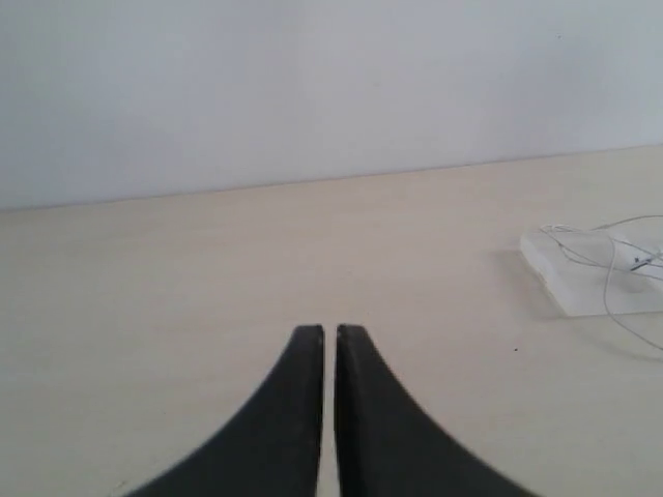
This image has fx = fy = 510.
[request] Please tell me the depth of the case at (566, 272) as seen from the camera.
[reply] Roughly 0.475 m.
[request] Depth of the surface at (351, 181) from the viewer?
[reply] 0.692 m, roughly.
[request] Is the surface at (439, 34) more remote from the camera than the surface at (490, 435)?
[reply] yep
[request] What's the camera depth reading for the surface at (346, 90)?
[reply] Depth: 0.649 m.
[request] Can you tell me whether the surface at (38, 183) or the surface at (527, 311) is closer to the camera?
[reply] The surface at (527, 311) is in front.
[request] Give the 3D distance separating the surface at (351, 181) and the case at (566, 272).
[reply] approx 0.305 m
